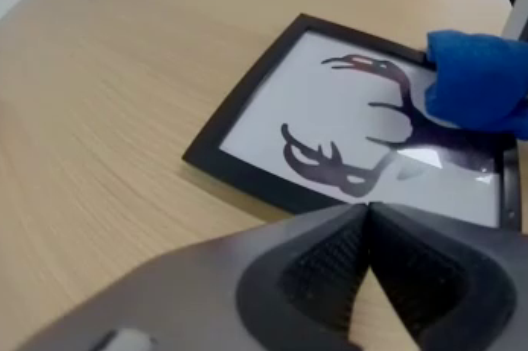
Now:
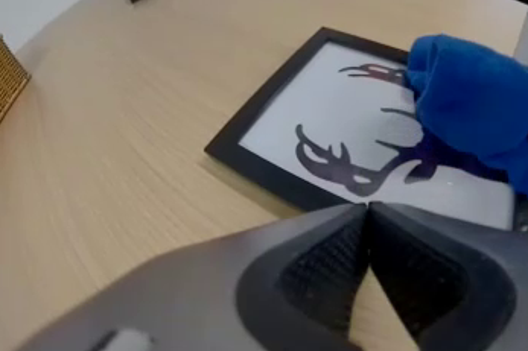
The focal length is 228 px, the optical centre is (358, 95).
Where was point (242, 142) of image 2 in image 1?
[223, 145]
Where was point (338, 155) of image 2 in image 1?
[329, 155]
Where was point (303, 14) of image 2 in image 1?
out of view
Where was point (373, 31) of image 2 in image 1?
[351, 17]
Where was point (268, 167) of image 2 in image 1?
[254, 172]
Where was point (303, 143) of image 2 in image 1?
[290, 144]
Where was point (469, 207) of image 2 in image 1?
[460, 197]
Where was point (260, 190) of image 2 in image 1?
[250, 198]
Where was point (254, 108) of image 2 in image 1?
[233, 108]
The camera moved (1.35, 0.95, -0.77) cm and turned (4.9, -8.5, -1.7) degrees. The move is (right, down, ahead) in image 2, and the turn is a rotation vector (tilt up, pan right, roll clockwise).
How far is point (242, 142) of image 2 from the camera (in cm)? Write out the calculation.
Same point in image 1: (223, 145)
Lens distortion: too large to triangulate
Depth ≈ 14.0 cm
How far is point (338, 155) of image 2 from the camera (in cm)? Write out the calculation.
Same point in image 1: (329, 155)
Lens distortion: small
With the camera's turn undone = (329, 155) rotated by (-4.9, 8.5, 1.7) degrees = (361, 175)
Shift in x = 361 − 338 = 23 px
Pixels from centre = 361 − 358 = 3 px
Depth = (focal length × move right − pixels from centre × move ahead) / shift = (228 × 1.35 − 3 × (-0.77)) / 23 = (307.8 − (-2.31)) / 23 = 310.11 / 23 = 13.5 cm
